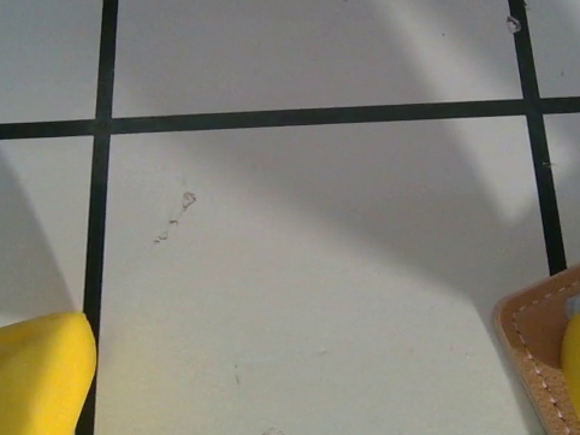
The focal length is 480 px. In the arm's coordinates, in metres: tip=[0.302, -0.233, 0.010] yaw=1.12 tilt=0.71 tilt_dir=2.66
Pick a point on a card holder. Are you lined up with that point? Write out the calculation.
Card holder: pixel (530, 318)
Where the gripper would land, going straight down: (326, 335)
Offset right in the picture ≈ 0.042 m
Offset up in the picture ≈ 0.003 m
Picture right, in the arm's axes = (cos(yaw), sin(yaw)) = (cos(1.12), sin(1.12)) = (0.436, 0.900)
Picture up, in the arm's axes = (-sin(yaw), cos(yaw)) = (-0.900, 0.436)
Move = offset right * picture right + offset up * picture up = 0.042 * (0.436, 0.900) + 0.003 * (-0.900, 0.436) = (0.016, 0.039) m
Goal = tip + move = (0.302, -0.233) + (0.016, 0.039) = (0.318, -0.194) m
Distance to move = sqrt(0.016^2 + 0.039^2) = 0.042 m
Lined up (within 0.02 m)? 0.042 >= 0.02, so no
